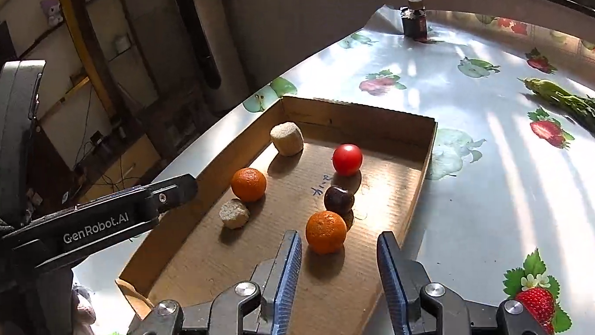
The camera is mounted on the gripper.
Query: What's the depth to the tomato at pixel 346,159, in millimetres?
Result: Maybe 253 millimetres.
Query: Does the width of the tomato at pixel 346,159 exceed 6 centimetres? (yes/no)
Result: no
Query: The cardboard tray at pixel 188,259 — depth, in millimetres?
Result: About 220 millimetres.
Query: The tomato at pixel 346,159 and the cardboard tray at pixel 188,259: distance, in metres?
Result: I'd say 0.183 metres.
